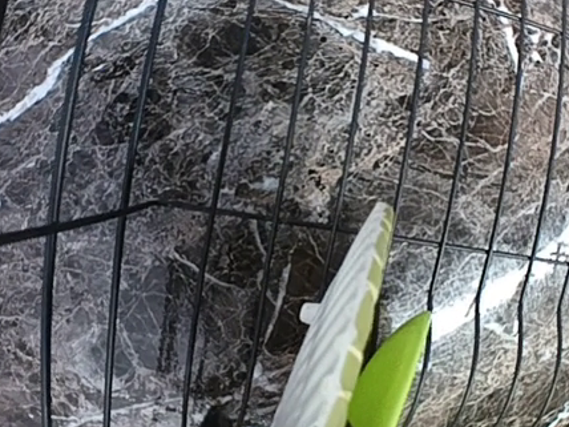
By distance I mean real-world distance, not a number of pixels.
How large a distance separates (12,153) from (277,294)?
0.158 metres

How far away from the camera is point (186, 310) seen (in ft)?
0.733

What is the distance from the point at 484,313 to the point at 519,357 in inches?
1.60

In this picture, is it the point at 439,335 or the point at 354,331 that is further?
the point at 439,335

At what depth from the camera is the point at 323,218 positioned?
220mm

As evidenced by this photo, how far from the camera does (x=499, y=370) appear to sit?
9.21 inches

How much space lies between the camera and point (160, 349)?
0.740 feet

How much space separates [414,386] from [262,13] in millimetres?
210

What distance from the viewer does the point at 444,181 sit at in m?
0.220

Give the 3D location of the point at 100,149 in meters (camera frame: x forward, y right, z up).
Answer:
(0.213, -0.092, 0.031)

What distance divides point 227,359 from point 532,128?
0.664 feet

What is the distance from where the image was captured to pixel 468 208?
8.75 inches

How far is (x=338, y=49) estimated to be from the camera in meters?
0.211

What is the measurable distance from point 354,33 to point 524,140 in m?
0.107

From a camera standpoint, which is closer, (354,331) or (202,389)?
(354,331)

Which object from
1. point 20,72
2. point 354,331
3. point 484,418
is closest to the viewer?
point 354,331

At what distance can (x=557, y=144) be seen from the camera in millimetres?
220

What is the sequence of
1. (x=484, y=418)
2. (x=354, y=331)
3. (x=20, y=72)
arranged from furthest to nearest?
(x=484, y=418) > (x=20, y=72) > (x=354, y=331)

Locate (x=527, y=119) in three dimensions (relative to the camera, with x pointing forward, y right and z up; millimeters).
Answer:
(218, 131, 48)

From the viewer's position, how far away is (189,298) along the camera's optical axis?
22.3 centimetres

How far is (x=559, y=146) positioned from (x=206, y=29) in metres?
0.199

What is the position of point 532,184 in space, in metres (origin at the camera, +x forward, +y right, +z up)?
(0.222, 0.134, 0.014)
